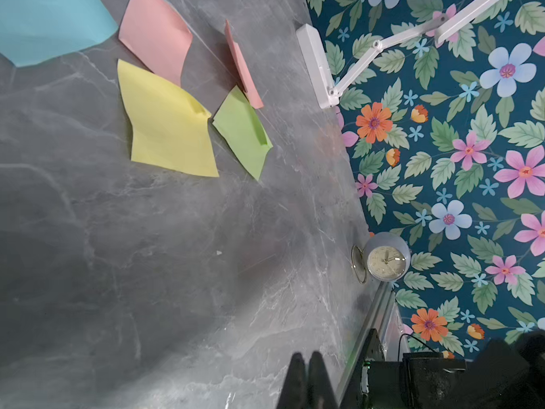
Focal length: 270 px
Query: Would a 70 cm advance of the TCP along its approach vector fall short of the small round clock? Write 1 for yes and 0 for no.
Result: 0
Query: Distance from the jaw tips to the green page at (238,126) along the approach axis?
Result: 24.0 cm
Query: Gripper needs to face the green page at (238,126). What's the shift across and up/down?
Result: left: 8.1 cm; up: 3.7 cm
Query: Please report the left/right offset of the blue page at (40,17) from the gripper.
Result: left: 16.0 cm
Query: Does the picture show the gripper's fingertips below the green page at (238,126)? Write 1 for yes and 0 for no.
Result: 1
